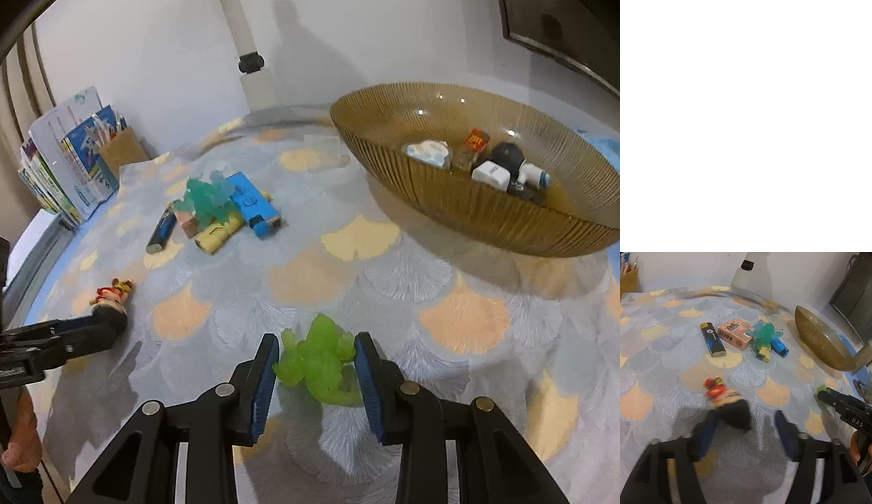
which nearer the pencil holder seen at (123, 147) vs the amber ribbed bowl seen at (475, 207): The amber ribbed bowl
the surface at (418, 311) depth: 13cm
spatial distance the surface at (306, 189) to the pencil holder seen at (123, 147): 47cm
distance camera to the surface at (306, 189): 23cm
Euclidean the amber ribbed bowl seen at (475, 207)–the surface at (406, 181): 4cm
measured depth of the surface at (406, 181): 11cm
